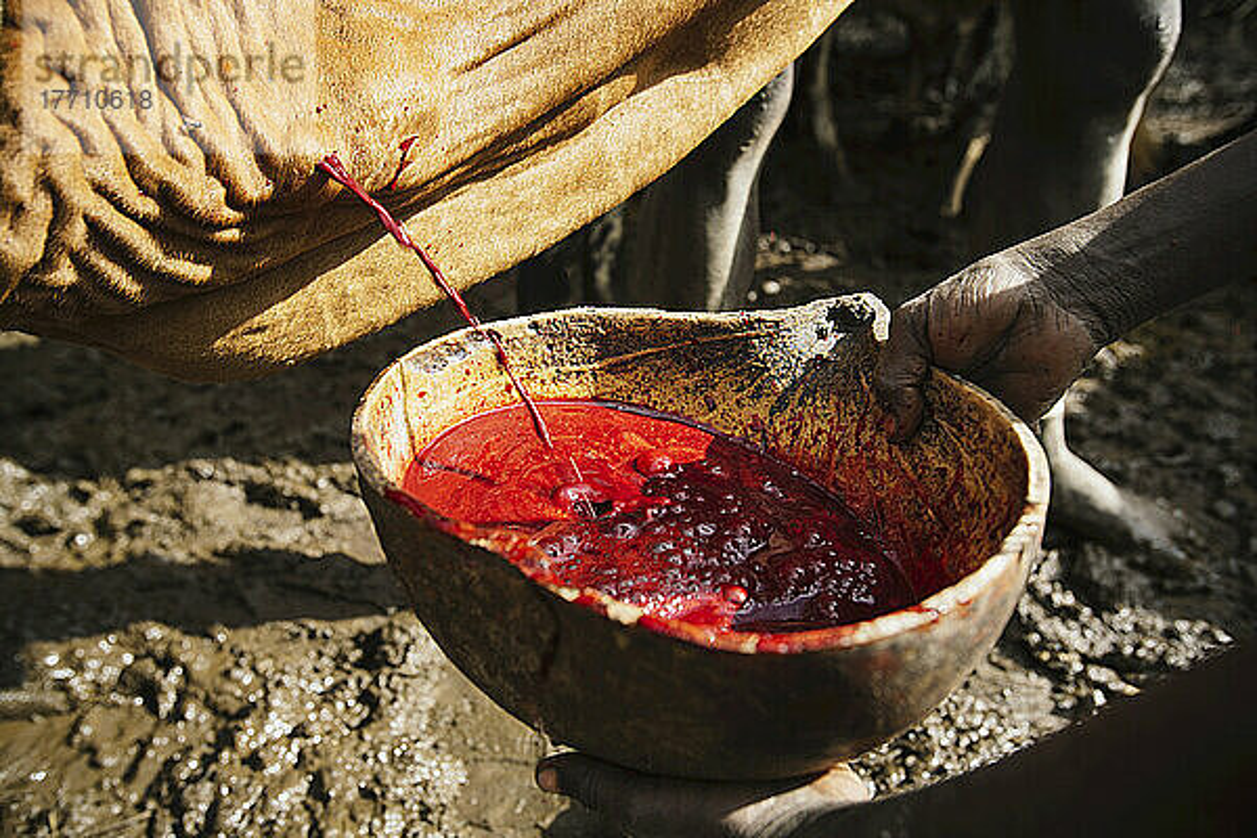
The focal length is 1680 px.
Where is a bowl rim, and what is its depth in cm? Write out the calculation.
Location: (690, 629)
Endpoints: (350, 447), (1017, 560)
Span in the image = √((1017 - 350)² + (560 - 447)²) = 677 px
True span ≈ 26.6 cm
Distance from the camera = focal length × true span / span in the image = 1680 × 26.6 / 677 = 66.0 cm
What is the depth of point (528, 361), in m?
0.90
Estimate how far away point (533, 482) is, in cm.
82.5
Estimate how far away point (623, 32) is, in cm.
93.0
